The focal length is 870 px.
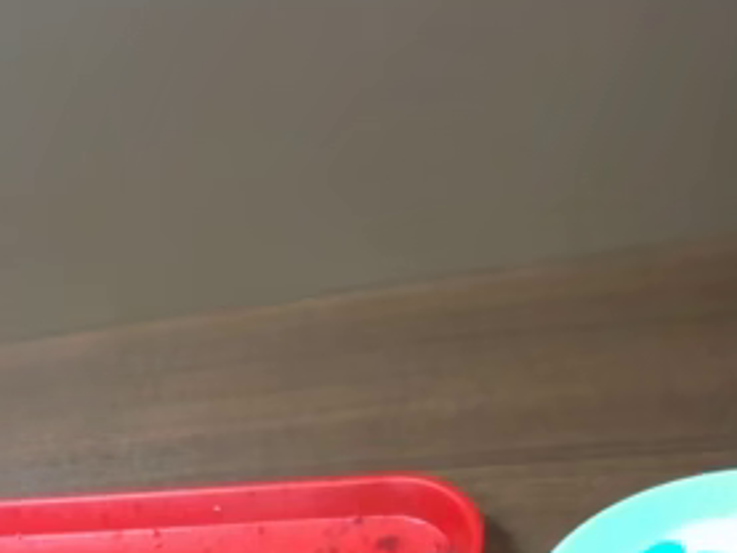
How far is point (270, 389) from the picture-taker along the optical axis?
0.55 meters

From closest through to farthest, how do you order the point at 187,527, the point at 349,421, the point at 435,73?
the point at 187,527 < the point at 349,421 < the point at 435,73

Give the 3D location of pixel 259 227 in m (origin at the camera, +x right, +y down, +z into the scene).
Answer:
(-0.082, -0.037, 0.649)

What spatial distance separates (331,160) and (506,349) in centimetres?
19.2

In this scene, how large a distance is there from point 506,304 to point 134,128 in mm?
296

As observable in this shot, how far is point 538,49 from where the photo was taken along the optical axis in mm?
569

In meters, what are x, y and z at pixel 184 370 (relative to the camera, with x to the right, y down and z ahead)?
(-0.128, 0.066, 0.600)

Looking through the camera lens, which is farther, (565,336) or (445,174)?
(445,174)

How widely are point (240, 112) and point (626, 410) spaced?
1.103 ft

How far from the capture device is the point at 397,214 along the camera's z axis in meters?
0.63

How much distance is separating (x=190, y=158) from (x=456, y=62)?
0.667 ft

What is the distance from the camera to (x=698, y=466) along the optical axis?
0.39 metres

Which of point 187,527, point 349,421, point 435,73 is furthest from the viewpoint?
point 435,73

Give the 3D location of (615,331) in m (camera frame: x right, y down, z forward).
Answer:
(0.148, 0.033, 0.519)

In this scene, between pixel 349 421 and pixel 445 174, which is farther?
pixel 445 174

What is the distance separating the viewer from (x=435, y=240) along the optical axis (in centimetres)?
63.4

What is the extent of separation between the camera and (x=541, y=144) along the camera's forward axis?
1.952ft

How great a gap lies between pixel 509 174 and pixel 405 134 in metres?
0.08

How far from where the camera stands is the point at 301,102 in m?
0.60

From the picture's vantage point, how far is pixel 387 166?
616 mm

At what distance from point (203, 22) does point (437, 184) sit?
0.20m

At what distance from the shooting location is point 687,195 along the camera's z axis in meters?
0.60

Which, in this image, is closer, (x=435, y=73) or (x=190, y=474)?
(x=190, y=474)
